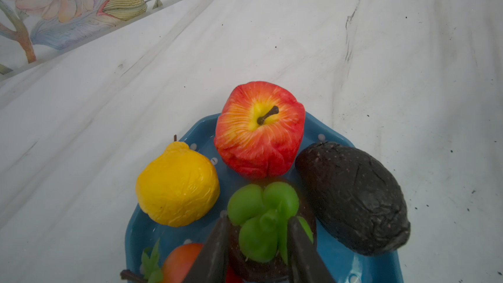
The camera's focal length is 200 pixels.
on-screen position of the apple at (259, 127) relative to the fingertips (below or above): above
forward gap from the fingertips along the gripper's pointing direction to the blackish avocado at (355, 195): 2 centimetres
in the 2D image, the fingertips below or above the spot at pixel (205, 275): above
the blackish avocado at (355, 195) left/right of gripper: right
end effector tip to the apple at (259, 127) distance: 5 centimetres
